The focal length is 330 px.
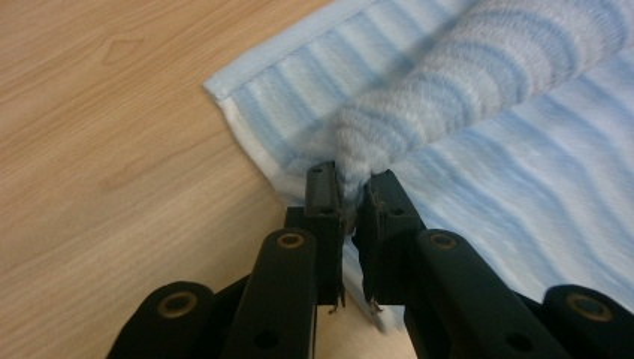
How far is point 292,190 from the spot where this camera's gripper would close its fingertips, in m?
0.026

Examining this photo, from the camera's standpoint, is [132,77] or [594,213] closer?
[594,213]

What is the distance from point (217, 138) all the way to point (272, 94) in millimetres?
33

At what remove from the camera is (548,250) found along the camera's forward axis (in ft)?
0.402

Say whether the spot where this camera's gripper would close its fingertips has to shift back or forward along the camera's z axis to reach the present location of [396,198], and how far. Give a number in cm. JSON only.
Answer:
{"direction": "back", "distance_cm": 2.6}

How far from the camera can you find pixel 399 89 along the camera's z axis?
5.00 inches

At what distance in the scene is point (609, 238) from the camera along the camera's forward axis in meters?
0.129

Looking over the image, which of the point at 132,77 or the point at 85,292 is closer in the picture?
the point at 85,292

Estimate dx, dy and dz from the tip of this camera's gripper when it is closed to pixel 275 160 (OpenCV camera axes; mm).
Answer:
(-28, -16, 30)

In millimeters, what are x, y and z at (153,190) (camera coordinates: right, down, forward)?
(-71, 5, 141)

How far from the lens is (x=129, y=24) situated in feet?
0.534

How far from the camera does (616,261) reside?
124 mm

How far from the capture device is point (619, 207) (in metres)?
0.130

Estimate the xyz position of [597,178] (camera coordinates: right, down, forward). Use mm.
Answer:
(117, 0, 134)

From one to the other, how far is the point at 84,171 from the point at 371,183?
0.127m

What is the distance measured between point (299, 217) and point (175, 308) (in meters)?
0.037

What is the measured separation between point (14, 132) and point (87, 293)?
82 millimetres

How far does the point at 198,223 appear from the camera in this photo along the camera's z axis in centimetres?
13.8

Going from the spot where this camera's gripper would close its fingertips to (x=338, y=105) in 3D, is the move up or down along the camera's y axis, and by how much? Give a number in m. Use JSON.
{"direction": "up", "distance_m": 0.042}

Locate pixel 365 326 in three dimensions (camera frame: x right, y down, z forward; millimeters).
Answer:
(19, 58, 129)

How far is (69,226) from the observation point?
0.135 m

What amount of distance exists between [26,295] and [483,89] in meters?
0.197

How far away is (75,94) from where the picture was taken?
151 mm

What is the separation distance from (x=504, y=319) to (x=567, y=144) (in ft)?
0.404

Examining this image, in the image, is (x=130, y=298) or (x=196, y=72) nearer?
(x=130, y=298)
